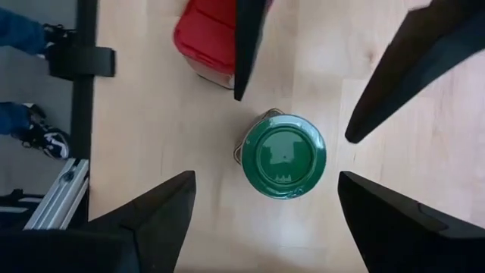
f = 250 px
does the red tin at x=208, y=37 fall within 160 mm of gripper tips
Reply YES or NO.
YES.
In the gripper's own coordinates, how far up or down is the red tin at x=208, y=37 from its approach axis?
60 mm up.
